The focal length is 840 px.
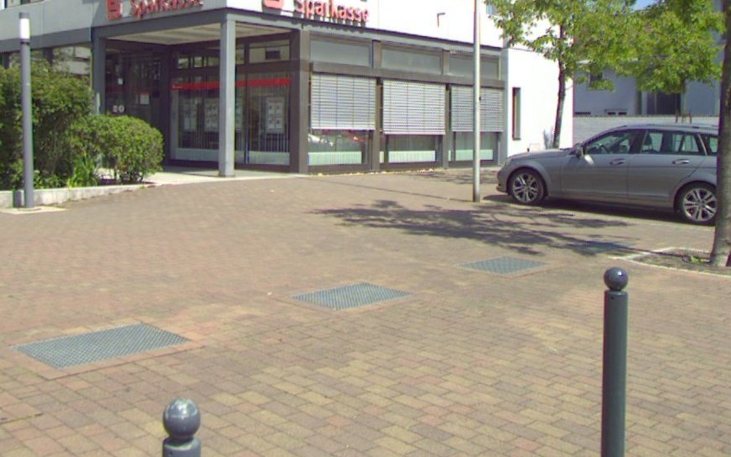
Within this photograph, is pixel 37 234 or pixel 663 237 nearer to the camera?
pixel 37 234

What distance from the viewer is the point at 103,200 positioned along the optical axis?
13.9 m

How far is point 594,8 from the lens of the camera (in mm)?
19347

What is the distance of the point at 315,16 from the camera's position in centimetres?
1893

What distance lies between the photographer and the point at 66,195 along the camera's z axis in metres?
13.8

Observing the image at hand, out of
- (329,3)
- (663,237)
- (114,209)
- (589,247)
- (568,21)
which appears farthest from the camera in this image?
(329,3)

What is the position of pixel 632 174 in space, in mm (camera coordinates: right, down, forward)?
(4120, -846, 13685)

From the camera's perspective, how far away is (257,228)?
10.6m

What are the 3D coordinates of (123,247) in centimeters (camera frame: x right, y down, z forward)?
(-260, 20, 885)

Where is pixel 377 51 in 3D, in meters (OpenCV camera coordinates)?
(0.31, -4.26, 20.88)

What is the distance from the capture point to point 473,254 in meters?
9.44

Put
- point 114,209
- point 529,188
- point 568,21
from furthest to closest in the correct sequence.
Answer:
1. point 568,21
2. point 529,188
3. point 114,209

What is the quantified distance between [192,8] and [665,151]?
389 inches

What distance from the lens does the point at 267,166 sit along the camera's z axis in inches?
778

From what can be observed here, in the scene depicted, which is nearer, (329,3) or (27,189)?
(27,189)

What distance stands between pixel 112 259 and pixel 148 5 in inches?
466

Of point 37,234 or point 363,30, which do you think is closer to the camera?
point 37,234

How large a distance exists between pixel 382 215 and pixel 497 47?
1463 cm

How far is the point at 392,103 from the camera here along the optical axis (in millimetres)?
21391

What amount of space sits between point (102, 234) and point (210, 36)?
476 inches

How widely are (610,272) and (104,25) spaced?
49.7 feet

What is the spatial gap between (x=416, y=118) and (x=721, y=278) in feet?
46.5

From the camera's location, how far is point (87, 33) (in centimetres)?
2010
